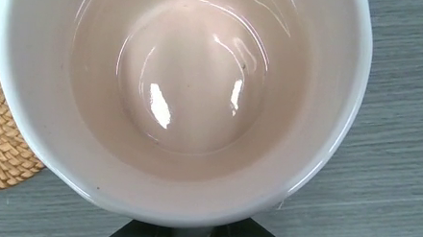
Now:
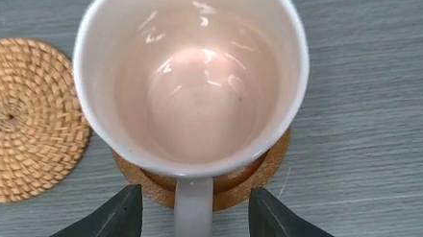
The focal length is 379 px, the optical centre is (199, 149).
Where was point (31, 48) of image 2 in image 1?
hidden
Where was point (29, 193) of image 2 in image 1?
[5, 182]
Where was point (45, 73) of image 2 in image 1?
hidden
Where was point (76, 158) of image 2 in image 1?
hidden
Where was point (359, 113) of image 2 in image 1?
[378, 105]
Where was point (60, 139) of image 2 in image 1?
hidden
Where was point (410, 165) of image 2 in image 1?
out of view
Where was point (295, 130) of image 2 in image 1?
hidden
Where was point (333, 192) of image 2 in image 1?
[346, 191]
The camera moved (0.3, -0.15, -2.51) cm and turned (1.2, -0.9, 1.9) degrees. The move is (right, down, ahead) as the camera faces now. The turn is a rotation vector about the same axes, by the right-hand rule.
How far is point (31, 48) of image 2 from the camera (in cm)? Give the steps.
Match in image 1: hidden, so can't triangulate
Estimated depth ≈ 24.4 cm
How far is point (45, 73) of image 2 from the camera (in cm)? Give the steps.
Match in image 1: hidden, so can't triangulate
Estimated depth ≈ 24.1 cm
